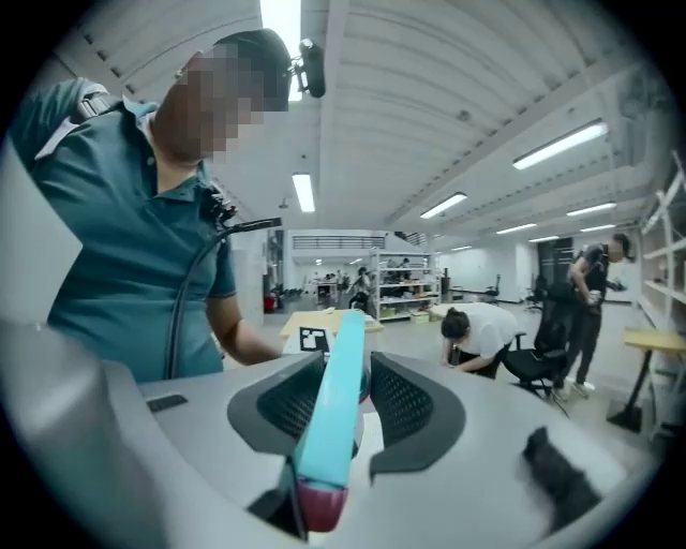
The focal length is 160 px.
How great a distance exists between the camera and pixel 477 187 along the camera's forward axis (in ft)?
7.552

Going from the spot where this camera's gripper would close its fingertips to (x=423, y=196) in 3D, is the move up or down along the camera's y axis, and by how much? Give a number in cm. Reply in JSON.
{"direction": "up", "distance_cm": 154.3}

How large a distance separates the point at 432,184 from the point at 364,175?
3.928ft

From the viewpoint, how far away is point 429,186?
248.8 centimetres

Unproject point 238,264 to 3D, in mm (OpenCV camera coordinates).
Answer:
(-2094, -226, 2769)

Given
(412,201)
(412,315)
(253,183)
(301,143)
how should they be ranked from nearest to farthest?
(301,143) → (253,183) → (412,201) → (412,315)

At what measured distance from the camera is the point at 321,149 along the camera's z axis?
149.6 centimetres

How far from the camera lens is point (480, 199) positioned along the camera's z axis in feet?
9.033

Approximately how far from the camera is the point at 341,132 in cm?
145.6

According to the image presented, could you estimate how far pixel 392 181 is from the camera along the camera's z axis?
98.14 inches

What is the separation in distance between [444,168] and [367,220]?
256.0 centimetres

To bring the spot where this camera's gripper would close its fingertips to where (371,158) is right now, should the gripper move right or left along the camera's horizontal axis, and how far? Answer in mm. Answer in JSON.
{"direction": "right", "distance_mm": 334}

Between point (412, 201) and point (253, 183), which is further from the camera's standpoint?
point (412, 201)

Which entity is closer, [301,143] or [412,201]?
[301,143]

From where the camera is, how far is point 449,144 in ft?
4.829

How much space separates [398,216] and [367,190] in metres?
1.260

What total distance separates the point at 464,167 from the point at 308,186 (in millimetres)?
2158

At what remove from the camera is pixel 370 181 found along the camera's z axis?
8.289ft

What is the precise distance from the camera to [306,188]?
2.035m

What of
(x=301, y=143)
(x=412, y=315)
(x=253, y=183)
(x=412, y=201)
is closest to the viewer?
(x=301, y=143)

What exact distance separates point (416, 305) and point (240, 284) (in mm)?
4343

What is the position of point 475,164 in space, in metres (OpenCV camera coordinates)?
(1.640, -1.432, 1.507)

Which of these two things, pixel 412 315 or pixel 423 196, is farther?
pixel 412 315

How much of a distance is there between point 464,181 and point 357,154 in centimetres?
193.5

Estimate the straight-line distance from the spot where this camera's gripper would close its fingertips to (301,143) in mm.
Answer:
2268

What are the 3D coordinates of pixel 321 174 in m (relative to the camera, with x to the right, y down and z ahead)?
(-0.360, -1.389, 1.982)

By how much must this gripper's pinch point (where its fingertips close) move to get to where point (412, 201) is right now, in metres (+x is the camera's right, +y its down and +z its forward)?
(1.362, -1.627, 2.983)
